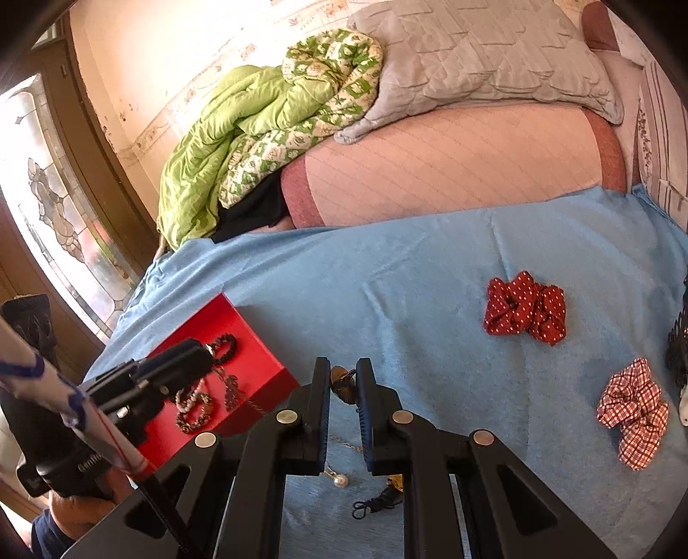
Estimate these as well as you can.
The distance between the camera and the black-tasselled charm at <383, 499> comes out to 15.3 centimeters.
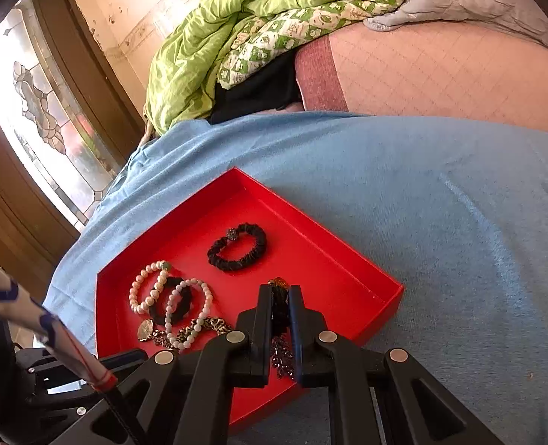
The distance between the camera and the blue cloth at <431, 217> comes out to 17.0 centimeters.
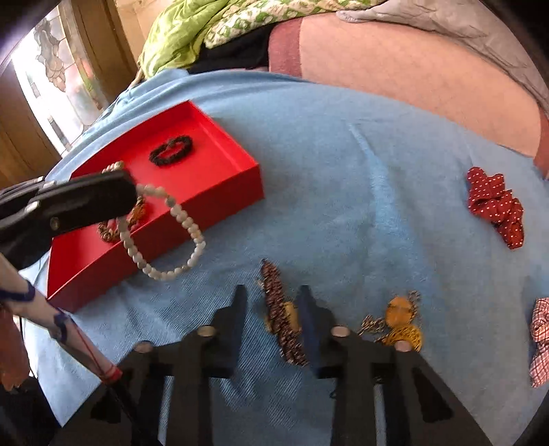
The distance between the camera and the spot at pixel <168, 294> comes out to 13.6 centimeters.
